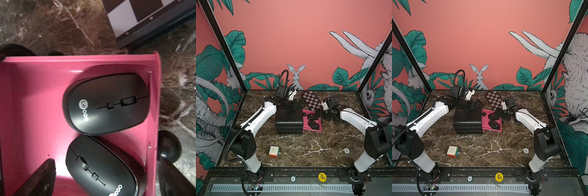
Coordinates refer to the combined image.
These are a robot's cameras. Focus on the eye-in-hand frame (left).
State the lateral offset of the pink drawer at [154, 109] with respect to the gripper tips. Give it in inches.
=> Close to 1.8 inches to the right.
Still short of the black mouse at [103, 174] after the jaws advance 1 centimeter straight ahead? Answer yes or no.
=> yes
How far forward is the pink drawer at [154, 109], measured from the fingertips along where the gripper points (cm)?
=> Looks like 4.3 centimeters.
